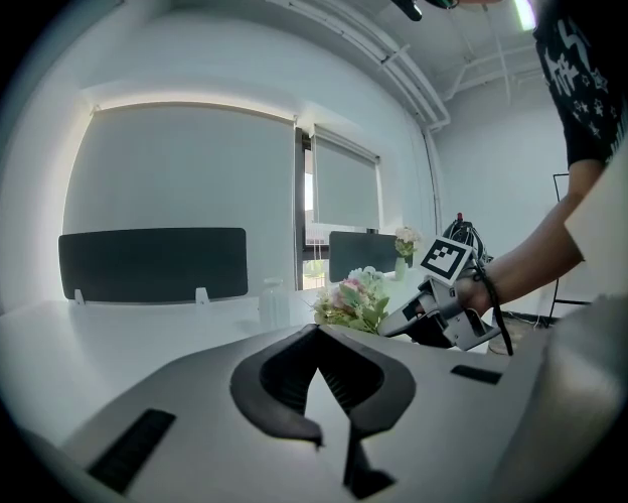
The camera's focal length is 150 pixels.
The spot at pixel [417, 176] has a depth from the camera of one thousand three hundred sixteen millimetres.
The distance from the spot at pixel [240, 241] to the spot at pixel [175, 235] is two hundred twelve millimetres.
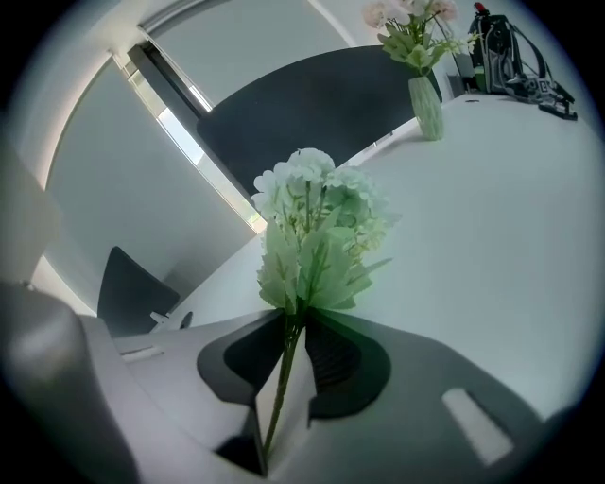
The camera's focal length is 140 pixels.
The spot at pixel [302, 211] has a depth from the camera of one hundred ten millimetres.
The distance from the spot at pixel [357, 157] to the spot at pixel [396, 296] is three hundred six millimetres.
